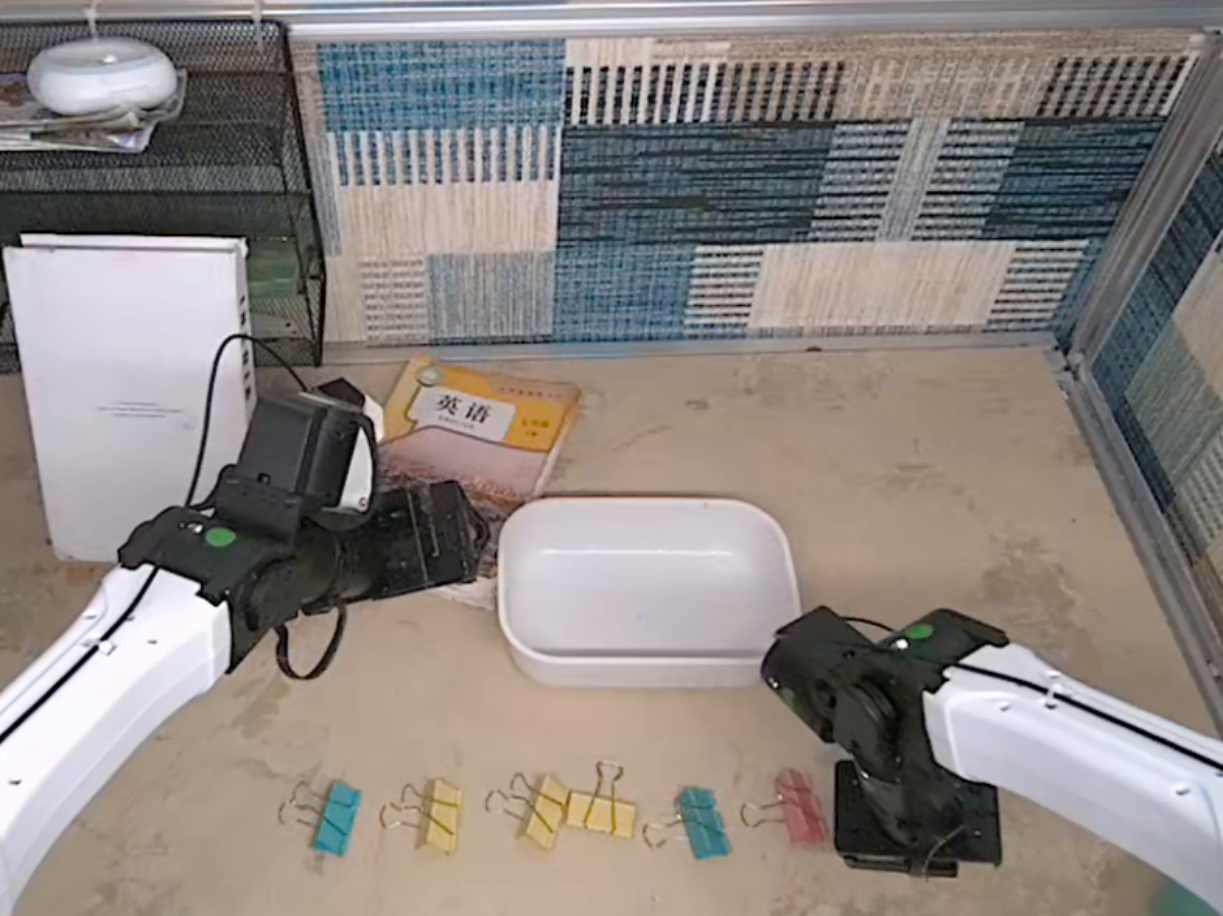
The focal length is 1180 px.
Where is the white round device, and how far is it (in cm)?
(94, 76), 87.5 cm
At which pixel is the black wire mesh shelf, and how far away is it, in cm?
(227, 164), 110.0 cm
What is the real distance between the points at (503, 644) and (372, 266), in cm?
43.7
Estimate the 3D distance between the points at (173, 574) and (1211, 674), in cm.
92.3
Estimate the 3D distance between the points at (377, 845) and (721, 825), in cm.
26.4
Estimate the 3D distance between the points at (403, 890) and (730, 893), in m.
0.245
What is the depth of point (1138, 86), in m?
1.045
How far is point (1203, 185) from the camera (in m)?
1.068
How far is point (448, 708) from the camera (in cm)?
98.0
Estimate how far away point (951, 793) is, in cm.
72.0
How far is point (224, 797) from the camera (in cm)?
93.4
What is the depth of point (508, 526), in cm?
100.9
